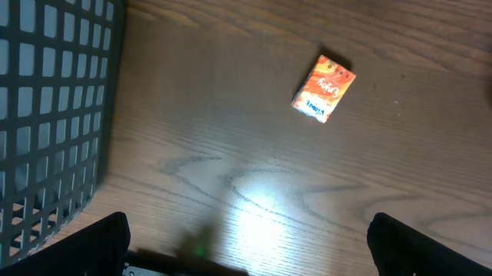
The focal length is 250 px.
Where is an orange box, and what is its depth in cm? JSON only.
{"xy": [330, 79], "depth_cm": 31.4}
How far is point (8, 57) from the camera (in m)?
0.191
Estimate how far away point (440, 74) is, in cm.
33.5
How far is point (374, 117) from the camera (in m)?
0.353
